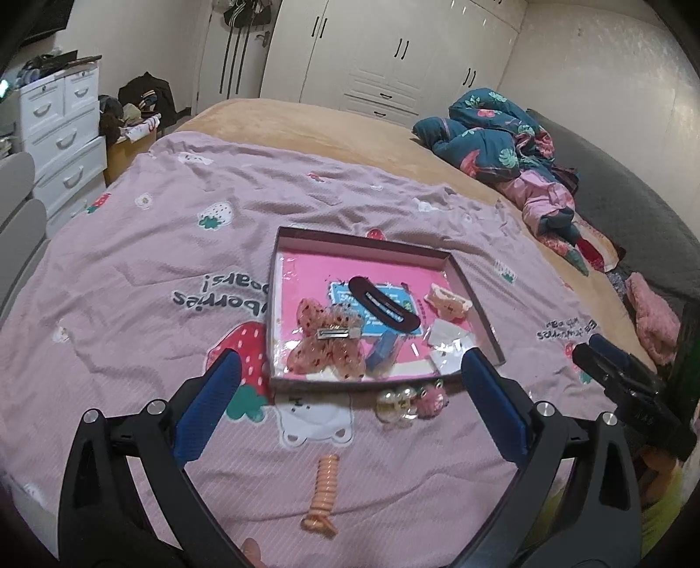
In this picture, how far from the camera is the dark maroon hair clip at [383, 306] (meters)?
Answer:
Maybe 0.351 meters.
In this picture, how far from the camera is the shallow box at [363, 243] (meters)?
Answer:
Maybe 0.422 meters.
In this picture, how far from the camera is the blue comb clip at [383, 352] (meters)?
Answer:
Maybe 0.282 meters.
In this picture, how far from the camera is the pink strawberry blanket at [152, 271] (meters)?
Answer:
Maybe 0.284 meters.
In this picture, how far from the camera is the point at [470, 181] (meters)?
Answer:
Maybe 1.066 meters.
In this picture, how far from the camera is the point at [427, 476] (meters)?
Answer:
Maybe 0.214 meters.
